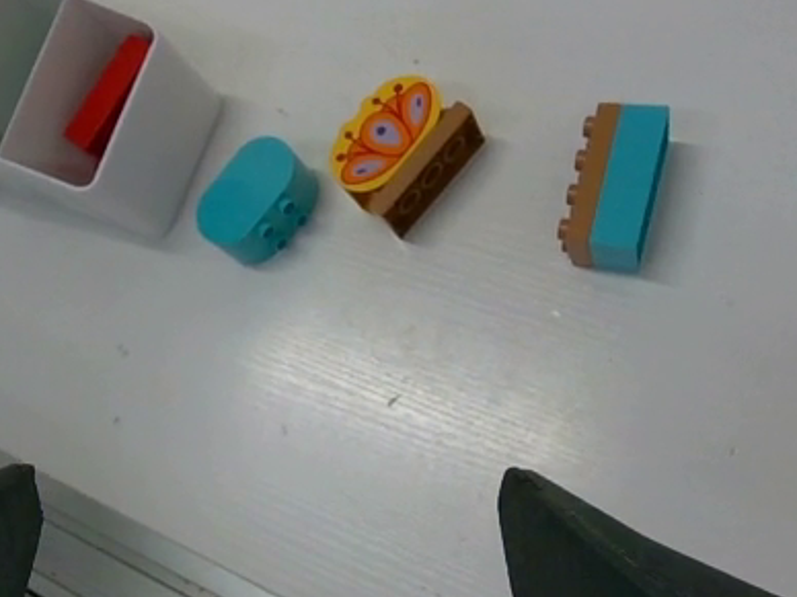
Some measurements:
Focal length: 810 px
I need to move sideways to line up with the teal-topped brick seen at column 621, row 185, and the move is 14 cm right.
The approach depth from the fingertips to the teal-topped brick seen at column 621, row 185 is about 20 cm.
